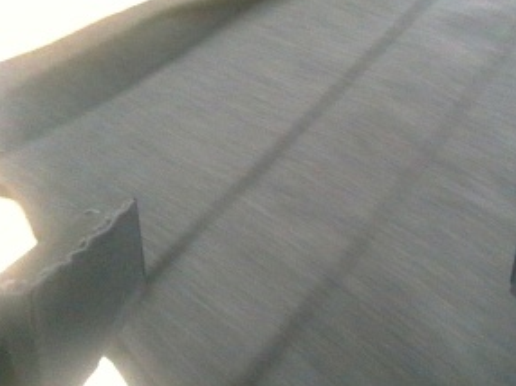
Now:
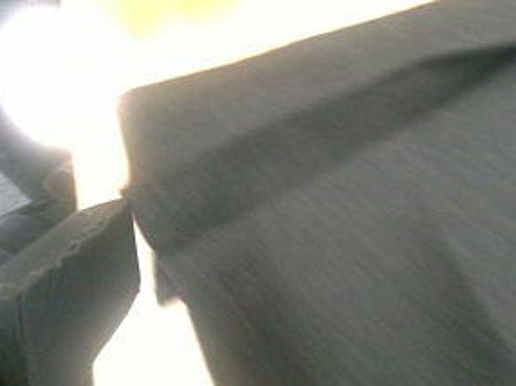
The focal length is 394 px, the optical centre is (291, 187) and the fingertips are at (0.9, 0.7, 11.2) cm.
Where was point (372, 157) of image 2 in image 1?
[145, 84]
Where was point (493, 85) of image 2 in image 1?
[230, 24]
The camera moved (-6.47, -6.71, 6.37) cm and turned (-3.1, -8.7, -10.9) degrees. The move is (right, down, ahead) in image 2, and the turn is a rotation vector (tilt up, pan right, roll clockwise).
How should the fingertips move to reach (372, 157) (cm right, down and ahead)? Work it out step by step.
Same point in image 1: (145, 84)
Lens distortion: small
Corrected for the turn = (145, 84) rotated by (3.1, 8.7, 10.9) degrees = (231, 46)
Shift in x = 231 - 372 = -141 px
Pixels from centre = 231 - 291 = -60 px
Depth = (focal length * move right - pixels from centre * move ahead) / shift = (394 * (-6.47) - (-60) * 6.37) / (-141) = (-2549.18 - (-382.2)) / (-141) = -2166.98 / (-141) = 15.4 cm
Right of the camera = (x - centre x) * depth / focal length = (372 - 291) * 15.4 / 394 = 3.2 cm
Down from the camera = (y - centre y) * depth / focal length = (157 - 187) * 15.4 / 394 = -1.2 cm
From the fingertips = (right, down, depth) - fingertips = (3.2, -1.2, 15.4) - (0.9, 0.7, 11.2) = (2.3, -1.9, 4.2) cm
Between the fingers? no
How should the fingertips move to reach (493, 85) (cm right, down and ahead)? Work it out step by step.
Same point in image 1: (230, 24)
Lens distortion: small
Corrected for the turn = (230, 24) rotated by (3.1, 8.7, 10.9) degrees = (324, -4)
Shift in x = 324 - 493 = -169 px
Pixels from centre = 324 - 291 = 33 px
Depth = (focal length * move right - pixels from centre * move ahead) / shift = (394 * (-6.47) - 33 * 6.37) / (-169) = (-2549.18 - 210.21) / (-169) = -2759.39 / (-169) = 16.3 cm
Right of the camera = (x - centre x) * depth / focal length = (493 - 291) * 16.3 / 394 = 8.4 cm
Down from the camera = (y - centre y) * depth / focal length = (85 - 187) * 16.3 / 394 = -4.2 cm
From the fingertips = (right, down, depth) - fingertips = (8.4, -4.2, 16.3) - (0.9, 0.7, 11.2) = (7.5, -4.9, 5.1) cm
Between the fingers? no
